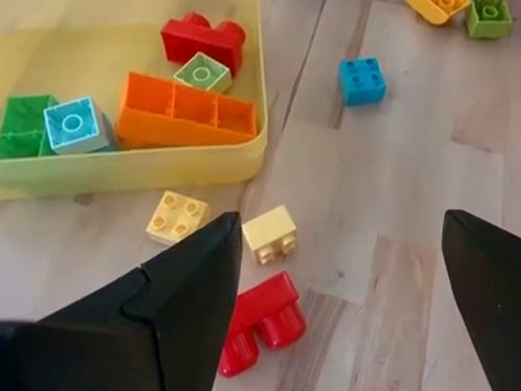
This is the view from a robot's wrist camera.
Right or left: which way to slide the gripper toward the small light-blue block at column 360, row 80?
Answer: right
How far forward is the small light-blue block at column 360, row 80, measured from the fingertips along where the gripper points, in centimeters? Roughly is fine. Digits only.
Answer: 25
